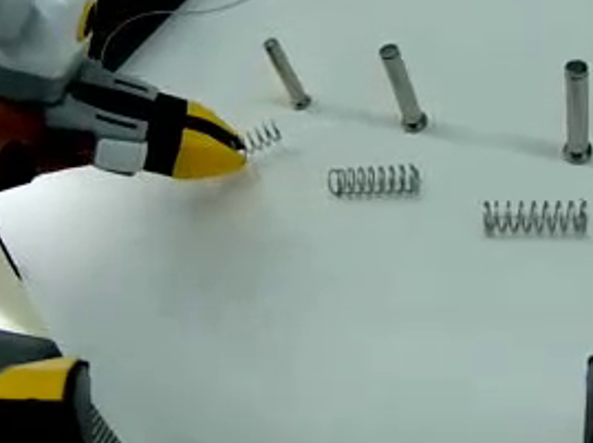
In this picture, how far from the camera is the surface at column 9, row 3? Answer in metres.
0.184
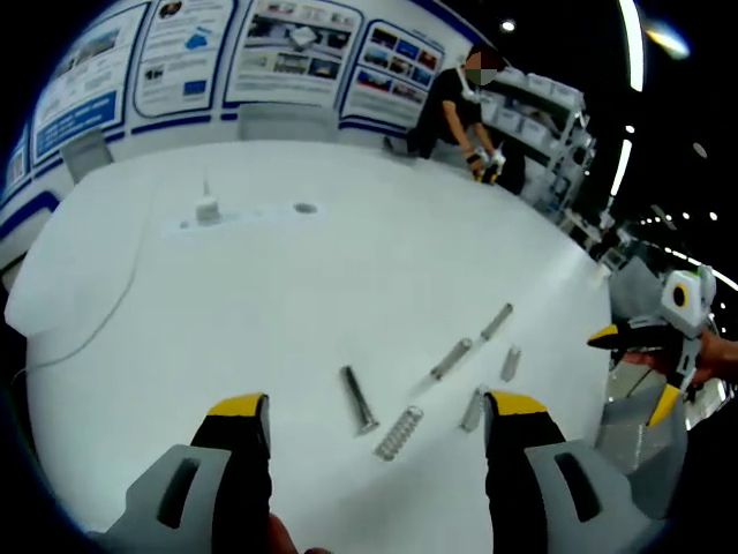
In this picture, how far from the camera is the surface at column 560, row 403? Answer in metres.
0.234
